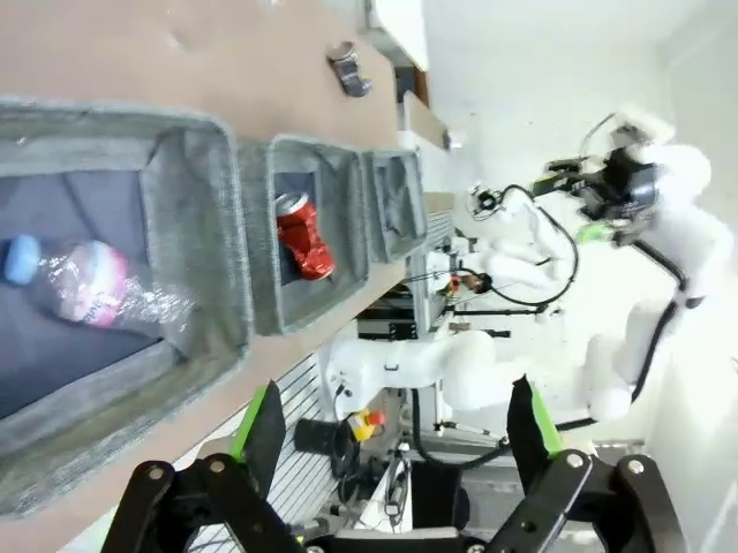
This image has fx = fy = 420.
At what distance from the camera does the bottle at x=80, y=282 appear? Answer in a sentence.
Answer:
The distance between the camera and the bottle at x=80, y=282 comes out to 24.0 centimeters.
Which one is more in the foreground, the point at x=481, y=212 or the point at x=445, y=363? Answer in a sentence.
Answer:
Of the point at x=445, y=363 and the point at x=481, y=212, the one nearer the lens is the point at x=445, y=363.
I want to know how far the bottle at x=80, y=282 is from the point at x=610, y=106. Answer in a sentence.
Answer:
The estimated distance from the point at x=610, y=106 to the bottle at x=80, y=282 is 389.4 centimeters.
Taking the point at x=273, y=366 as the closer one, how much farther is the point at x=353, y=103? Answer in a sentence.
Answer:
Measured from the camera, the point at x=353, y=103 sits behind the point at x=273, y=366 by 24.8 centimeters.
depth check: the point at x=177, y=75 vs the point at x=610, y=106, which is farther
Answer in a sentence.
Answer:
From the camera's viewpoint, the farther of the point at x=177, y=75 and the point at x=610, y=106 is the point at x=610, y=106.
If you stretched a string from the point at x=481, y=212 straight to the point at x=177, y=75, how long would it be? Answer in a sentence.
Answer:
distance from the point at x=481, y=212 to the point at x=177, y=75 is roughly 174.1 centimeters
